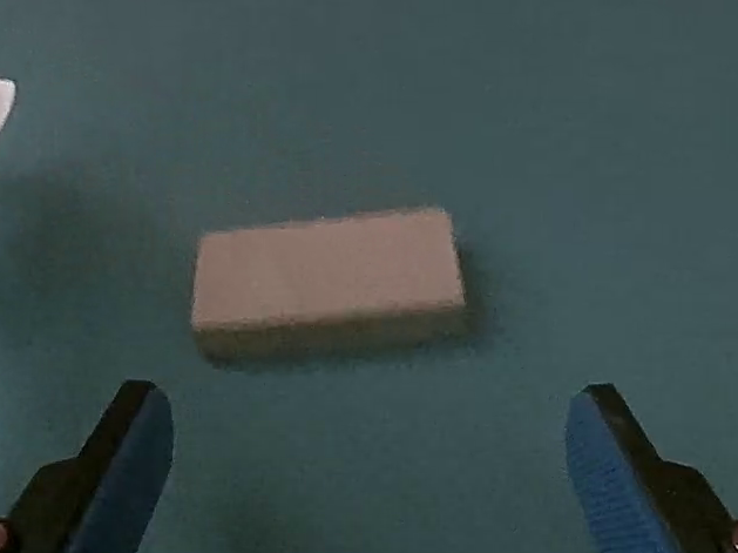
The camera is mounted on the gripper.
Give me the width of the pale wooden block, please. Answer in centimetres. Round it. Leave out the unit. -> 3
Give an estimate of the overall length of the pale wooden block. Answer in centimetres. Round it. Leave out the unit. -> 6
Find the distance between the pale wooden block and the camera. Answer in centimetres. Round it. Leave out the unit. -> 15
